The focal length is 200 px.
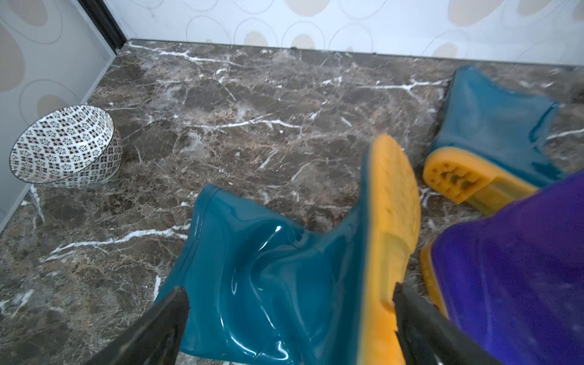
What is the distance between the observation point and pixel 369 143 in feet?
1.15

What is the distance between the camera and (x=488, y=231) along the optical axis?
7.30 inches

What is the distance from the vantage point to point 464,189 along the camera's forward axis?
285 millimetres

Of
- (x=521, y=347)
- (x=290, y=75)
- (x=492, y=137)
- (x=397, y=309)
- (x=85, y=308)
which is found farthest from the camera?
(x=290, y=75)

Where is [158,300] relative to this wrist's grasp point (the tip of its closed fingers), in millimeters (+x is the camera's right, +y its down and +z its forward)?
(-136, 64, 116)

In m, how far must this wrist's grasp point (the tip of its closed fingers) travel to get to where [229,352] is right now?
0.14

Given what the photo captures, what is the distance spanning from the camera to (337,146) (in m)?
0.34

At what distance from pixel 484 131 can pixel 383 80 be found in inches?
7.61

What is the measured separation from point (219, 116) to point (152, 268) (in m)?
0.24

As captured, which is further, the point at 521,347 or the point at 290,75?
the point at 290,75

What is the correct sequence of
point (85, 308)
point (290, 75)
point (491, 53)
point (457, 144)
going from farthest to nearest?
point (491, 53) → point (290, 75) → point (457, 144) → point (85, 308)

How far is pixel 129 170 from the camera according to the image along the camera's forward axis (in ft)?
1.03

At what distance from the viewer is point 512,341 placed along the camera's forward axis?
0.562 feet

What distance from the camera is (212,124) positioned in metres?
0.36

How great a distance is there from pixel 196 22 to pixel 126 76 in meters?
0.18

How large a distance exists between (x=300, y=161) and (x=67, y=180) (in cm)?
29.4

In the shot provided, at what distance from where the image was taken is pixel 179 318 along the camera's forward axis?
0.290ft

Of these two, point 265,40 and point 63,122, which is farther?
point 265,40

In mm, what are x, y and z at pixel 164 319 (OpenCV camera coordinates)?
(-48, 49, 78)

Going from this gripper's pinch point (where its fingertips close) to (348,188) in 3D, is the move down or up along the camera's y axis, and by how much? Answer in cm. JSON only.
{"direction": "up", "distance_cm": 4.1}

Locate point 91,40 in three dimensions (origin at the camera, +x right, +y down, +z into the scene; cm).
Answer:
(-42.7, -28.5, 43.9)

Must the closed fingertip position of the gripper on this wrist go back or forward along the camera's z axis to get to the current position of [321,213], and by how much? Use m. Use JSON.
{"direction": "forward", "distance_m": 0.197}

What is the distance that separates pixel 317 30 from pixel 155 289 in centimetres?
53.8

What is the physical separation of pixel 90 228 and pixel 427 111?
0.57 meters

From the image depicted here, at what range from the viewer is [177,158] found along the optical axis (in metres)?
0.33

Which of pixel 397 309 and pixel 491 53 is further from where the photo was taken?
pixel 491 53

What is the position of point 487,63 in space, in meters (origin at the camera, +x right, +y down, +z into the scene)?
(0.441, -0.247, 0.455)
